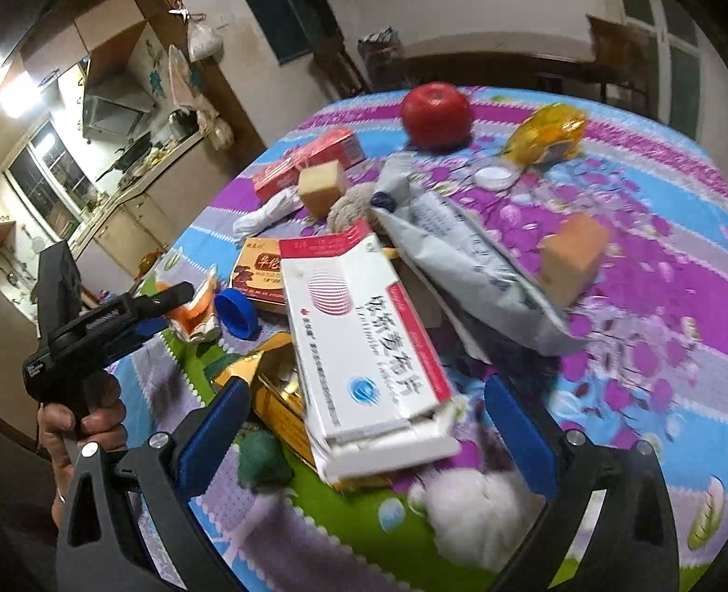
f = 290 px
Question: How far from the camera would you say the surface at (302, 210) is?
Answer: 11.5 inches.

Question: What's the distance to the surface at (471, 383) from the camera position?
Answer: 5.3 inches.

Question: depth from camera for the surface at (288, 486)
Answer: 5.1 inches.

